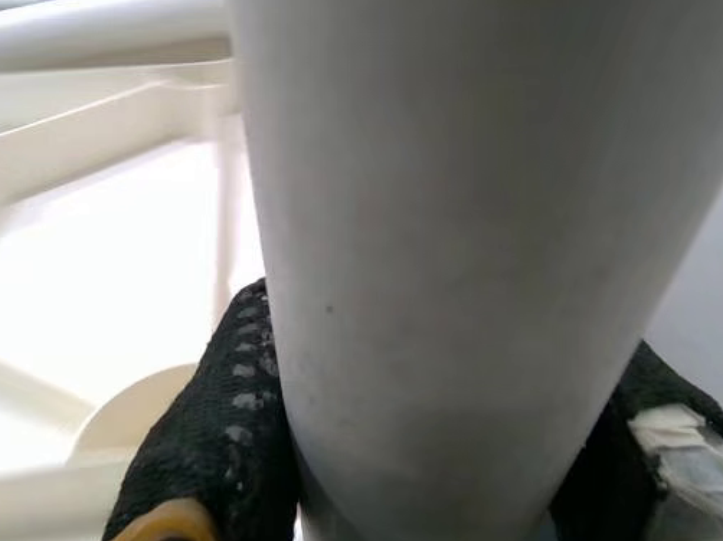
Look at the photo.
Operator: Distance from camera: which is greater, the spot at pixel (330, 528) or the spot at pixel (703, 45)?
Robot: spot at pixel (330, 528)
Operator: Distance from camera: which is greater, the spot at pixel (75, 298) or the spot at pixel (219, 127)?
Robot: spot at pixel (219, 127)
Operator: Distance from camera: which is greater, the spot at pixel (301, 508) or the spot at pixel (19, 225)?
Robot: spot at pixel (19, 225)
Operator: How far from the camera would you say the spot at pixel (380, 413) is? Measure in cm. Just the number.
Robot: 5
